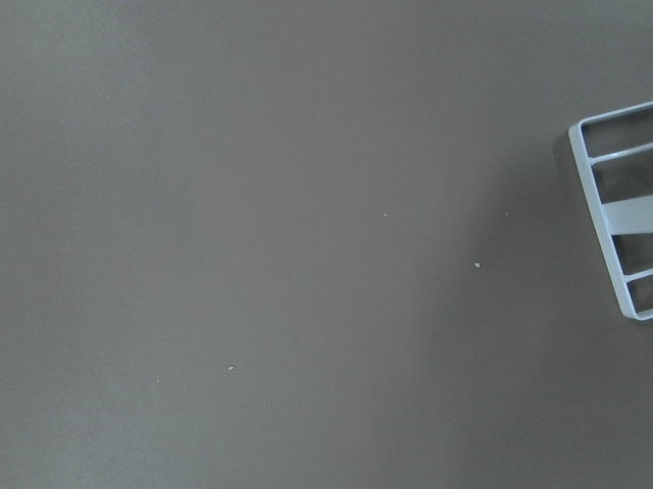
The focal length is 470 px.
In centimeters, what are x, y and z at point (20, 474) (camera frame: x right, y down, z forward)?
(-20.7, 15.4, 31.9)

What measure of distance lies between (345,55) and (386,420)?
0.785ft

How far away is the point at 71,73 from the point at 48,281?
14.1cm

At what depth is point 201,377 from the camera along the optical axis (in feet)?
1.028

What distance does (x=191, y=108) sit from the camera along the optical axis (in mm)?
315

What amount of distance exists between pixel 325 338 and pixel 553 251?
0.513ft

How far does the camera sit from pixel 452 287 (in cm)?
30.6

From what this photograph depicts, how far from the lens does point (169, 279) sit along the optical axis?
31.5 cm

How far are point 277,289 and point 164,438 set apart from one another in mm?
124

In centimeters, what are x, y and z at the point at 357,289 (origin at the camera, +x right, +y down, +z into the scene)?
(2.0, 2.8, 30.9)

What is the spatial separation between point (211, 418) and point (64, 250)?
0.490ft

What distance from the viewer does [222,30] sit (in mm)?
314

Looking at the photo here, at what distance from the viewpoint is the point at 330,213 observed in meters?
0.310

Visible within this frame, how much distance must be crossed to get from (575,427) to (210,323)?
245 millimetres

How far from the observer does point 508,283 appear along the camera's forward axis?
0.999 ft

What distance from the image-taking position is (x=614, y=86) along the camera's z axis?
30.2cm

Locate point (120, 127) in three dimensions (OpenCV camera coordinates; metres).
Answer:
(-0.138, -0.080, 0.317)

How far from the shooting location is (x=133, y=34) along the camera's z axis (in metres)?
0.317
